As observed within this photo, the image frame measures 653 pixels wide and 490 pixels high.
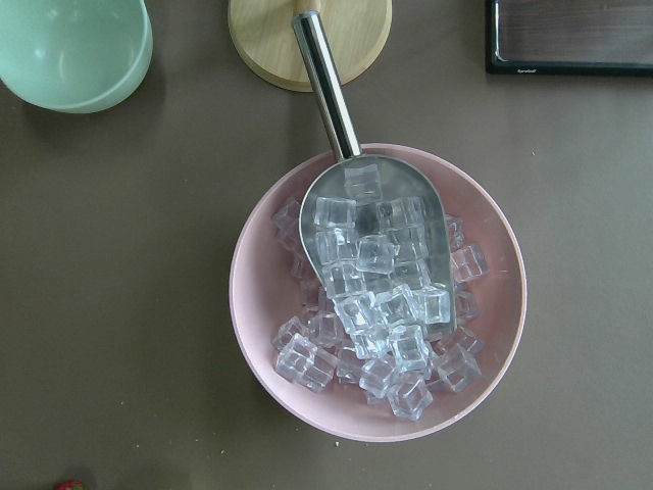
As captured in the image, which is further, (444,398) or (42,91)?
(42,91)

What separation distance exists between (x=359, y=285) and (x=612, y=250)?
23.9 centimetres

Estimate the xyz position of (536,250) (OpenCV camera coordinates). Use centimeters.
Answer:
(18.0, 0.6, 40.9)

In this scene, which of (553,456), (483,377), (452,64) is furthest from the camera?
(452,64)

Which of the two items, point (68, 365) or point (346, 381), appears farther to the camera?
point (68, 365)

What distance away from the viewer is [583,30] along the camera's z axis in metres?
0.42

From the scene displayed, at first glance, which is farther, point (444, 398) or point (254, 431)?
point (254, 431)

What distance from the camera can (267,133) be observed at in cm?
42.9

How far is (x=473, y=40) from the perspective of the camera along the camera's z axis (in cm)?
43.0

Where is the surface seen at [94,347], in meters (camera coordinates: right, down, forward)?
(-0.206, 0.092, 0.415)

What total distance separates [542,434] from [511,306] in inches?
5.74

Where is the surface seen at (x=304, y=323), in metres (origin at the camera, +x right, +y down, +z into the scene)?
(-0.019, 0.064, 0.378)

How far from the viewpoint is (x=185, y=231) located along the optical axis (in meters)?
0.42

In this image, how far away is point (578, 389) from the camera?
0.40 meters

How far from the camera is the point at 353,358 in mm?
348

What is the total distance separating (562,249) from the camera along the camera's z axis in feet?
1.34

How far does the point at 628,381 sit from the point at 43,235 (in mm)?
526

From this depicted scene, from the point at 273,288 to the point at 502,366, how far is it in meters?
0.18

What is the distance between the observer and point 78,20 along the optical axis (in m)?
0.42

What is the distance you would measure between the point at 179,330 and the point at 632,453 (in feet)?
1.30

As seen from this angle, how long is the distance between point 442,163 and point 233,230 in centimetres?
19.5

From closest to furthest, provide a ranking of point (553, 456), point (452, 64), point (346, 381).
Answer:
point (346, 381), point (553, 456), point (452, 64)

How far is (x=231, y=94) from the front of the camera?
0.43 meters
